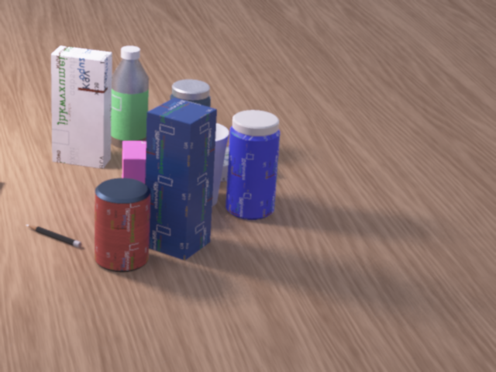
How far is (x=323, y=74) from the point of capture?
2418mm

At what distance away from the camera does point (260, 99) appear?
227.2 centimetres

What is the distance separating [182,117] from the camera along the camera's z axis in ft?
5.352

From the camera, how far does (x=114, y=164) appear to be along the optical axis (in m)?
1.974

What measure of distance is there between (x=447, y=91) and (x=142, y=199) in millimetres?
931

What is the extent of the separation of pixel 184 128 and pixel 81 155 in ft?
1.252

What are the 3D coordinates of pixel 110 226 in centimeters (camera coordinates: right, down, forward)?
(-18.2, 5.4, 162.9)

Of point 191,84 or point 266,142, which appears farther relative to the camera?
point 191,84

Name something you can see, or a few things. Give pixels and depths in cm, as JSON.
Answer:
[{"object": "box", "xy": [180, 176], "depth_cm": 165.2}, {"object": "bottle", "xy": [129, 98], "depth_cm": 199.5}]

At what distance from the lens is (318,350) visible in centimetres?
151.5

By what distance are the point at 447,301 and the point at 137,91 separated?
645mm

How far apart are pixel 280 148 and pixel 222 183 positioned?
0.178 m

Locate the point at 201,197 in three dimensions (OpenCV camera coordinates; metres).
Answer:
(-0.065, 0.015, 1.692)

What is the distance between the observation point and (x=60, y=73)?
1.903 metres

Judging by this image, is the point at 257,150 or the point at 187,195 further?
the point at 257,150

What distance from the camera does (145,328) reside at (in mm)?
1536

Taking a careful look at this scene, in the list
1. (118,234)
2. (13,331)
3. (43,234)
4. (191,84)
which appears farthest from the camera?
(191,84)

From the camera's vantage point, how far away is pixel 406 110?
2267 mm
